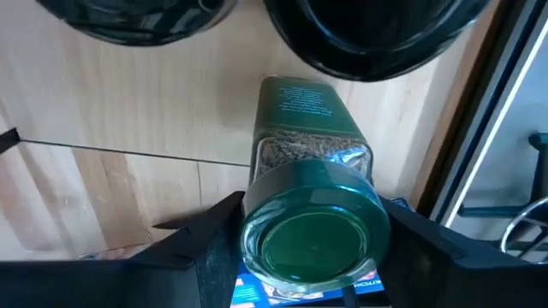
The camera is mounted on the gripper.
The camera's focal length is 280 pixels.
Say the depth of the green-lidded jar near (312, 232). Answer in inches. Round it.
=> 3in
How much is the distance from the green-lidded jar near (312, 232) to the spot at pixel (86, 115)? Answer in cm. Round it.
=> 17cm
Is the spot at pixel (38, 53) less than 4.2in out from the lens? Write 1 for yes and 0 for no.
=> 0
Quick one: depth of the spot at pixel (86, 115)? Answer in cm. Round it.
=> 17cm
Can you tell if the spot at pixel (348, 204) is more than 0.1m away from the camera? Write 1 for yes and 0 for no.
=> 0
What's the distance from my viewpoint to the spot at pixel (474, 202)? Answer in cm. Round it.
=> 127cm
